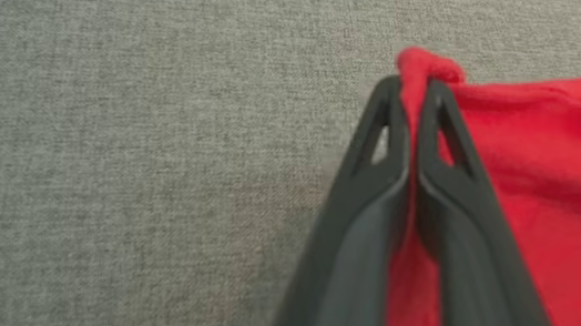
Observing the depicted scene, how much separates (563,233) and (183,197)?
0.11 metres

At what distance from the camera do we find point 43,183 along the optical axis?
0.15 meters

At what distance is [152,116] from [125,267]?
42 mm

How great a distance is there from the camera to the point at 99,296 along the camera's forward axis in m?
0.14

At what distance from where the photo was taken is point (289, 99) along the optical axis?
175mm

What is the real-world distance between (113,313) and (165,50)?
0.250ft

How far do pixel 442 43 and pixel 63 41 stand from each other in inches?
4.97

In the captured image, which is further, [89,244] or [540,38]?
[540,38]

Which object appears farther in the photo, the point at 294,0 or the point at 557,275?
the point at 294,0

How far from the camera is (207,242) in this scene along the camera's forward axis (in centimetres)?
15.4

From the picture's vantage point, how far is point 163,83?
170 mm

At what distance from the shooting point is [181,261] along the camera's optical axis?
0.496 ft

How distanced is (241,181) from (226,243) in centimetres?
1.8

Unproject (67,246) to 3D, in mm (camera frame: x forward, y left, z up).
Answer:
(149, 53, -20)

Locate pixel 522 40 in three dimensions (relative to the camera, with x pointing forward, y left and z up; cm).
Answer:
(20.4, -9.3, 4.8)

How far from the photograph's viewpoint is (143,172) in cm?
15.9

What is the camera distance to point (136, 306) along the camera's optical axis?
14.6cm

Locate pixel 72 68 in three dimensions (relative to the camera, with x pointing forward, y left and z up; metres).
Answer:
(0.168, 0.062, 0.028)

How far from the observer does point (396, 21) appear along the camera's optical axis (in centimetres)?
19.6

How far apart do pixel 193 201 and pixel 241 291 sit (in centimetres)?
2.7
